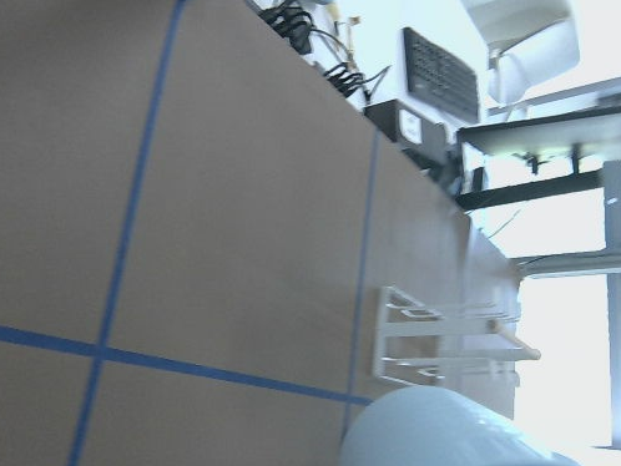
more remote of point (314, 339) and point (119, 156): Point (314, 339)
point (187, 226) camera distance: 52 cm
distance camera to point (80, 262): 44 cm
depth to point (86, 464): 42 cm
point (273, 289) camera distance: 60 cm
straight-line distance point (119, 156) to point (80, 262): 9 cm
